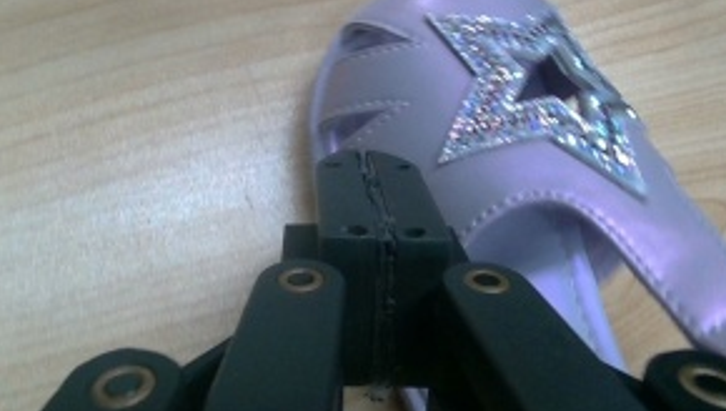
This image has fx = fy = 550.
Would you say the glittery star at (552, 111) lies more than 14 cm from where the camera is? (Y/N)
N.
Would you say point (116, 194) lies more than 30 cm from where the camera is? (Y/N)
N.
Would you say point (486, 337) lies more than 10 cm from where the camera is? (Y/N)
N.
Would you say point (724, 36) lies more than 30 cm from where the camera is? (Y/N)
N.
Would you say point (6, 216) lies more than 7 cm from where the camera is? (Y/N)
Y.
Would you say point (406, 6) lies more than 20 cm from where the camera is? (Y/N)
N.
